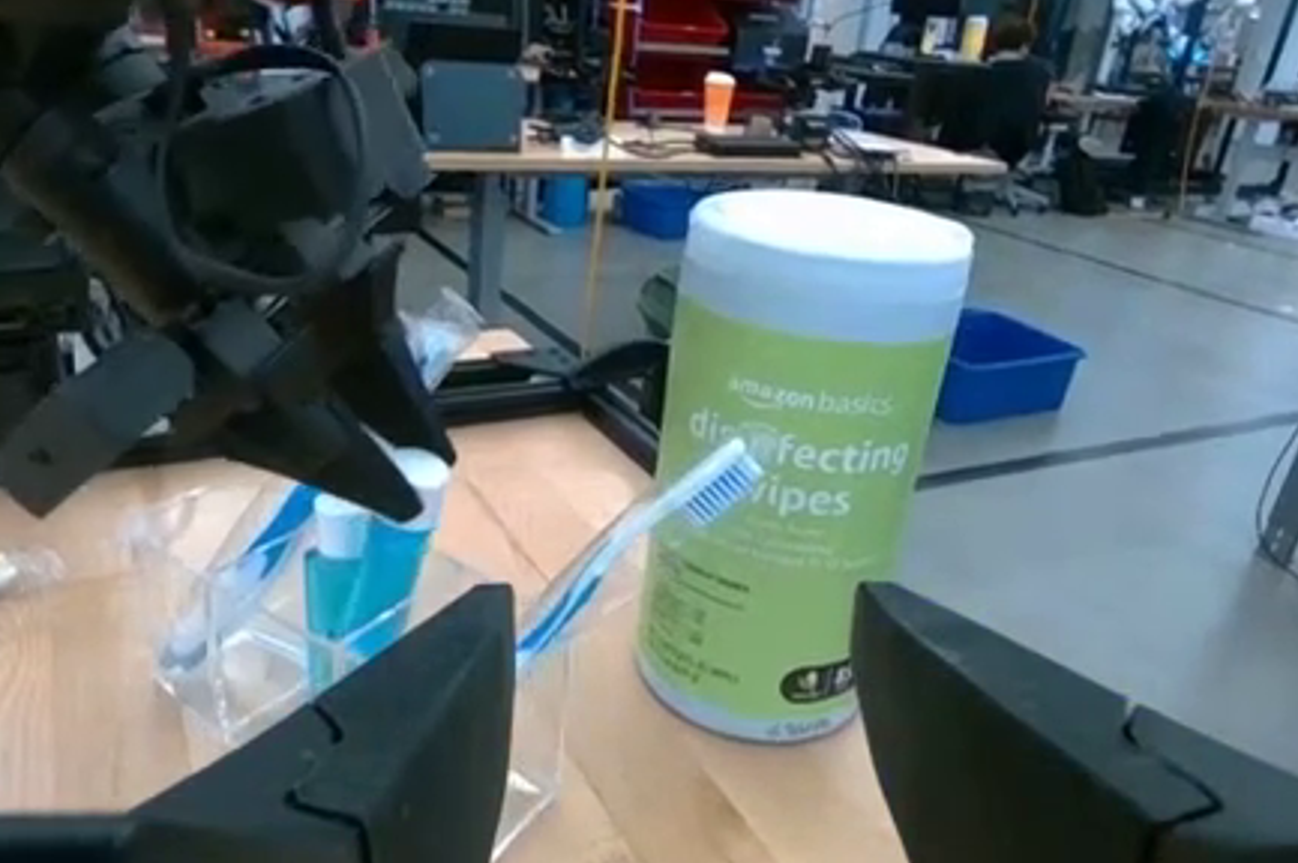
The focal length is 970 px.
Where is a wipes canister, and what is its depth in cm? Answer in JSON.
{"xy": [801, 450], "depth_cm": 34.9}
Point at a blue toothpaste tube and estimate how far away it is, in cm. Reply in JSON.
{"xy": [355, 564], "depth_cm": 36.5}
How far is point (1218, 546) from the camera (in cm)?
240.9
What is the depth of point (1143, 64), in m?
5.71
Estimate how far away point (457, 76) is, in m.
2.09
